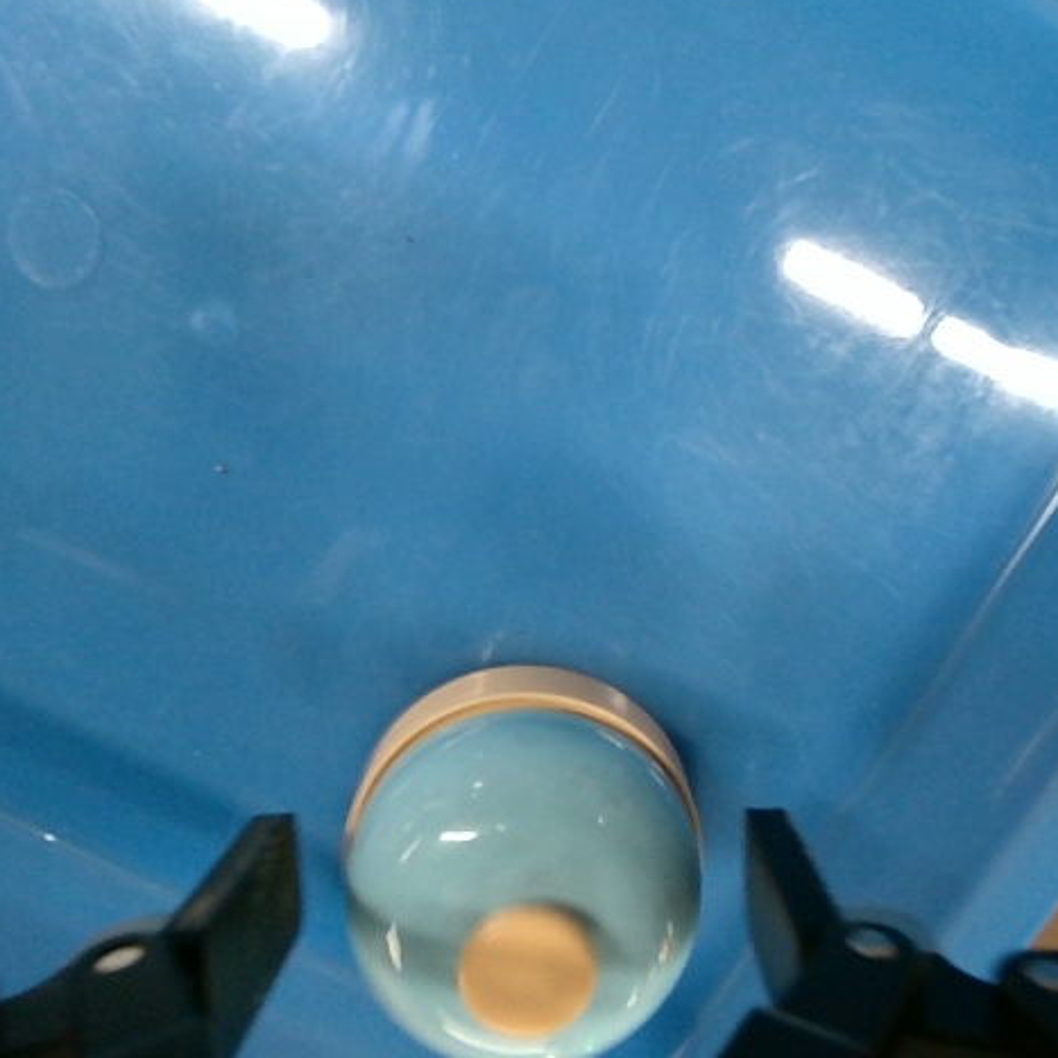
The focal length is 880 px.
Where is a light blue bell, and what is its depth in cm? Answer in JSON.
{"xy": [522, 880], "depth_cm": 12.9}
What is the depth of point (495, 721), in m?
0.145
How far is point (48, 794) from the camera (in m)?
0.170
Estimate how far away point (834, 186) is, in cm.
14.2
